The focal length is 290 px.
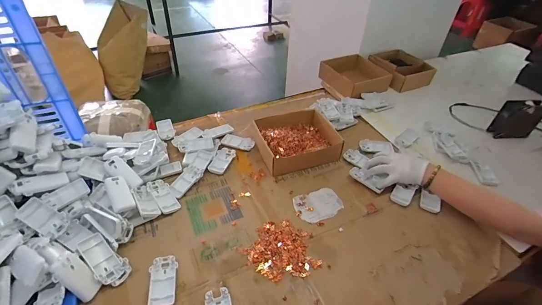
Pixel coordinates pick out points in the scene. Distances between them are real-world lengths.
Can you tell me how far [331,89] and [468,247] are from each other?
64.8cm

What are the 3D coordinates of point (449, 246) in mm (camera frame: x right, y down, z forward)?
(387, 204, 623)

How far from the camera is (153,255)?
58.3 centimetres

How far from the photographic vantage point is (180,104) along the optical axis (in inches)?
83.31

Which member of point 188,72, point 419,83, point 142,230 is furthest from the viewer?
point 188,72

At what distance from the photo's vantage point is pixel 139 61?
203.7 centimetres

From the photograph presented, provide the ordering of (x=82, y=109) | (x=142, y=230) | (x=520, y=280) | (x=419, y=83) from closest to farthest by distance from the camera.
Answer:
(x=142, y=230) < (x=520, y=280) < (x=419, y=83) < (x=82, y=109)

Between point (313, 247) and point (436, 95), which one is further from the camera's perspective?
point (436, 95)

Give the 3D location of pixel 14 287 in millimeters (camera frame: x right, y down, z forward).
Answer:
(-416, 219, 468)

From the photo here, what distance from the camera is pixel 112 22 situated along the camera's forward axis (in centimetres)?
192.4

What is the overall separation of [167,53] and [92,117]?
1.200 m

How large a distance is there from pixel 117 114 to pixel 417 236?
1.186 metres

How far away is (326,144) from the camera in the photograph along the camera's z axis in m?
0.815

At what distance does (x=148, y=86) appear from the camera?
2.159 meters

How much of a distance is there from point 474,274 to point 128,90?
7.054 feet

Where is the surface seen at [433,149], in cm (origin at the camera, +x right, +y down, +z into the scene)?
(46.3, -1.0, 82.2)

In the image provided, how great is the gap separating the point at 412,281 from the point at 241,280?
336mm

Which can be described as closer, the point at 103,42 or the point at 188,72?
the point at 103,42

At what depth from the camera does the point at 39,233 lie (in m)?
0.542

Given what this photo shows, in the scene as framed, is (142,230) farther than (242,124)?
No

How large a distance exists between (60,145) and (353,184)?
2.287 feet

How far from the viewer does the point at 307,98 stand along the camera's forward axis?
1043 millimetres

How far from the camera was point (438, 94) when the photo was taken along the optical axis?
1079mm
